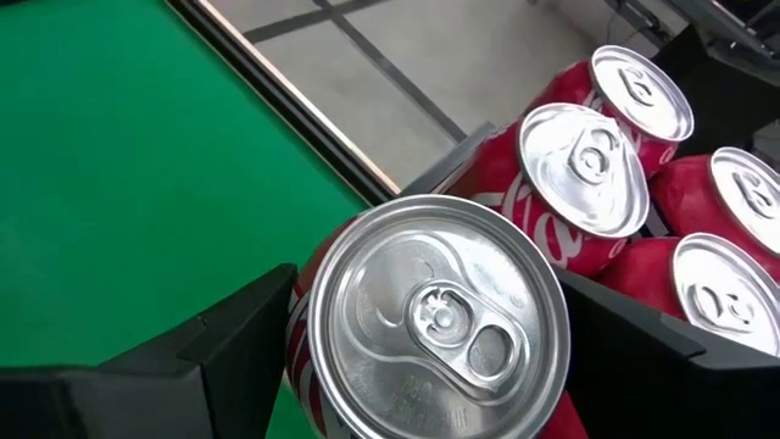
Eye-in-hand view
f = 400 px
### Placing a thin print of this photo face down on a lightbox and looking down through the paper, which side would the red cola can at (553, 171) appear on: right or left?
left

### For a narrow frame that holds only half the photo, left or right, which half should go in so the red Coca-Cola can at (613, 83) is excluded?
left

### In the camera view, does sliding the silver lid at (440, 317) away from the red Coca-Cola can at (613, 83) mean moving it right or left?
left

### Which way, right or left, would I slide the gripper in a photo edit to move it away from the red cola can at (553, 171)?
left

